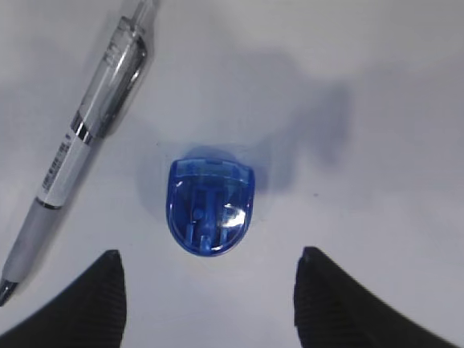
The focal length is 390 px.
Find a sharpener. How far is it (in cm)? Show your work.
Position in the image: (209, 205)
Endpoints: (205, 255), (213, 158)
Size in the image = √((213 − 205)² + (255 − 158)²) = 97 px
Real size ≈ 4.1 cm
Depth = focal length × real size / size in the image = 390 × 4.1 / 97 = 16.5 cm
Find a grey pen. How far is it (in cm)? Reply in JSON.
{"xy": [82, 153], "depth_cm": 16.7}
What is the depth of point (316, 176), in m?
0.177
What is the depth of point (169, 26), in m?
0.165
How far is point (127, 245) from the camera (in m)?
0.184
